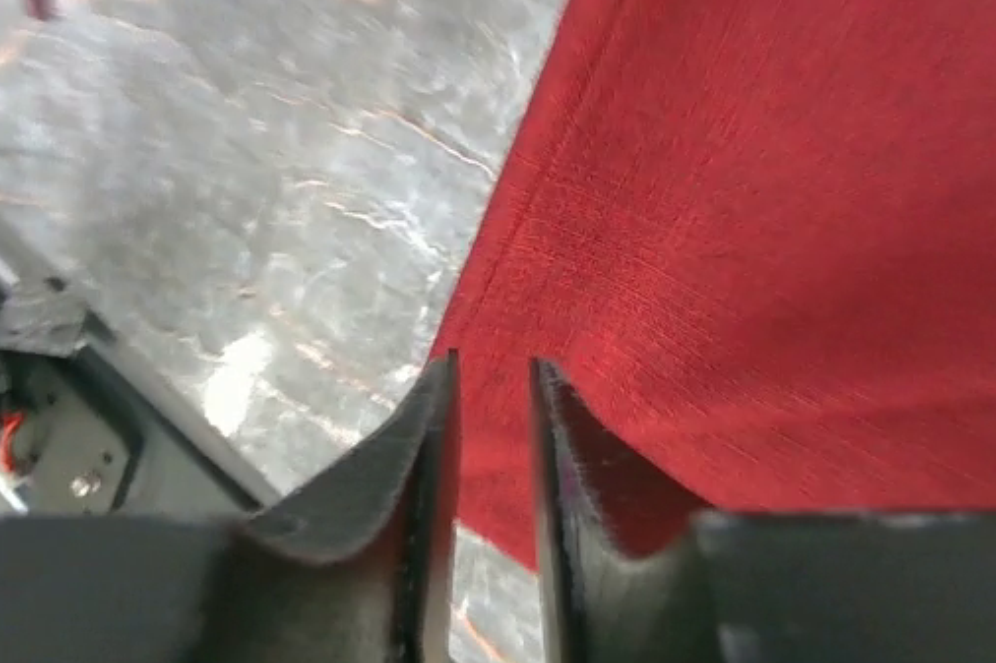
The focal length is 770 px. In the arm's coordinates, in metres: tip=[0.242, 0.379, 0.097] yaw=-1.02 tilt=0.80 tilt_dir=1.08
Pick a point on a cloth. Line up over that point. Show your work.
Cloth: pixel (811, 223)
Where the gripper would land: (618, 297)
Gap right in the picture ≈ 0.050 m
Gap up in the picture ≈ 0.024 m
Picture right, in the arm's axes = (cos(yaw), sin(yaw)) = (cos(-1.02), sin(-1.02)) = (0.523, -0.852)
Picture up, in the arm's axes = (-sin(yaw), cos(yaw)) = (0.852, 0.523)
Move = gap right × picture right + gap up × picture up = 0.050 × (0.523, -0.852) + 0.024 × (0.852, 0.523) = (0.047, -0.030) m
New position = tip + move = (0.242, 0.379) + (0.047, -0.030) = (0.289, 0.349) m
Length of the move = √(0.047² + (-0.030)²) = 0.056 m
Lined up before moving (within 0.02 m)? 0.056 ≥ 0.02, so no
